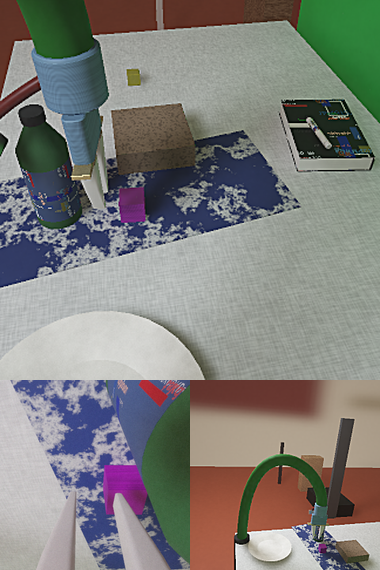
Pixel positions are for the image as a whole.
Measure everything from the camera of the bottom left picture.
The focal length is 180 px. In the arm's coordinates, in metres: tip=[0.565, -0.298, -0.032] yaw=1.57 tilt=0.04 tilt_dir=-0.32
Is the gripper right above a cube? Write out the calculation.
Cube: at (124, 485)
Where the gripper would land: (91, 450)
Error right in the image ≈ 0.030 m
Error up in the image ≈ -0.017 m
Image right, in the arm's axes = (cos(yaw), sin(yaw)) = (cos(1.57), sin(1.57)) = (0.001, 1.000)
Image up, in the arm's axes = (-sin(yaw), cos(yaw)) = (-1.000, 0.001)
Move = error right × image right + error up × image up = 0.030 × (0.001, 1.000) + (-0.017) × (-1.000, 0.001) = (0.017, 0.030) m
New position = tip + move = (0.565, -0.298) + (0.017, 0.030) = (0.582, -0.268) m
Length of the move = √(0.017² + 0.030²) = 0.034 m
Lined up (within 0.02 m)? 0.034 ≥ 0.02, so no
